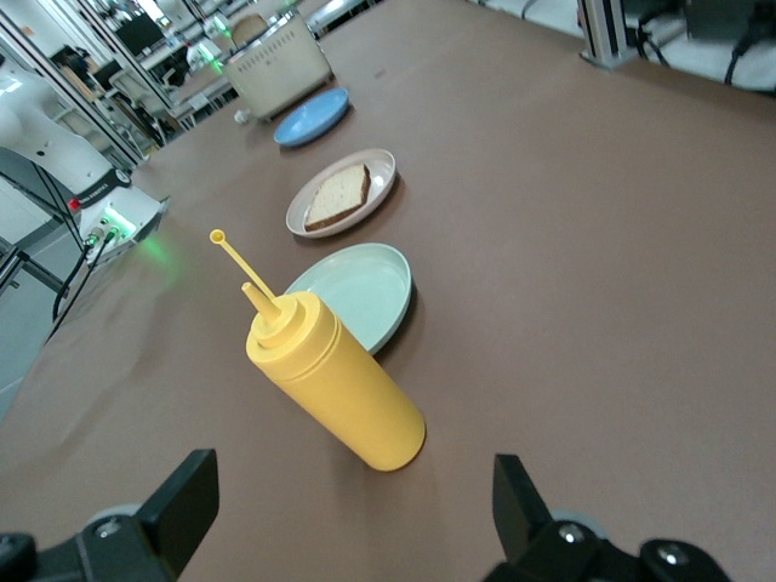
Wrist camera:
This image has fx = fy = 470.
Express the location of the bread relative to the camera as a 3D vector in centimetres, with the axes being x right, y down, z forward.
(-7.4, -15.6, 73.6)
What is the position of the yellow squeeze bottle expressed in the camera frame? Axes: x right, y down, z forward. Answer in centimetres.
(-5.6, 3.2, 28.8)
